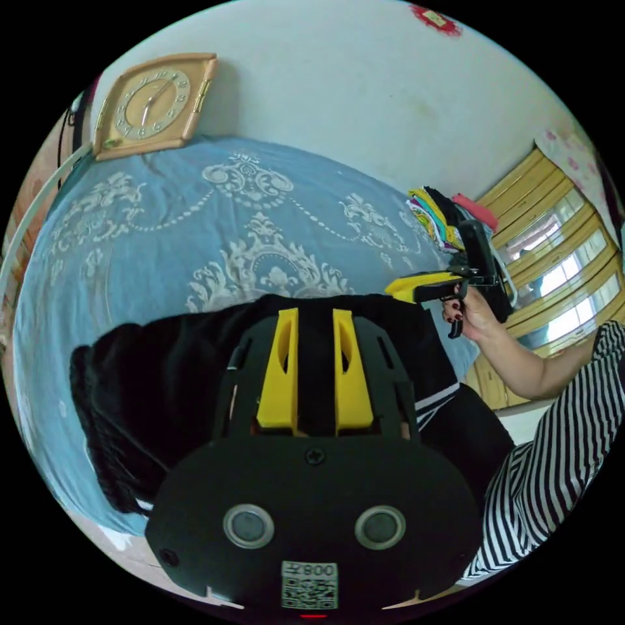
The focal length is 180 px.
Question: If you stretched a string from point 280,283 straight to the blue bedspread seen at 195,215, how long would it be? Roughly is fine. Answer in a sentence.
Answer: A straight line from point 280,283 to the blue bedspread seen at 195,215 would be 0.23 m long.

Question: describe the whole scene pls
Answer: It's a bedroom seen through a fisheye lens, with a patterned blue cover on the bed and a black garment spread across it. A person in a black and white striped top holds a yellow-tipped gripper at the right, near a stack of folded clothes. A wooden-framed clock sits at the far left of the bed, and a wooden cabinet with shiny panels is on the right.

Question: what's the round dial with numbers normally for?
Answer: Telling the time.

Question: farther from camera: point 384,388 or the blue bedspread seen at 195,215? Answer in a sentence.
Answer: Of the pair point 384,388 and the blue bedspread seen at 195,215, the one farther out is the blue bedspread seen at 195,215.

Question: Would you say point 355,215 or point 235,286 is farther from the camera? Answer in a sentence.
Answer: Between point 355,215 and point 235,286, the object deeper in the scene is point 355,215.

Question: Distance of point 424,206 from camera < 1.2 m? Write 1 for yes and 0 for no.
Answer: 1

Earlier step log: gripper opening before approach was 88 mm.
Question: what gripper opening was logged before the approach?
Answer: The logged gripper opening was 88 mm.

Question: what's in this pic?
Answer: A fisheye view of a black and yellow gripper over dark clothing on a bed, with a person in striped sleeves holding a second gripper.

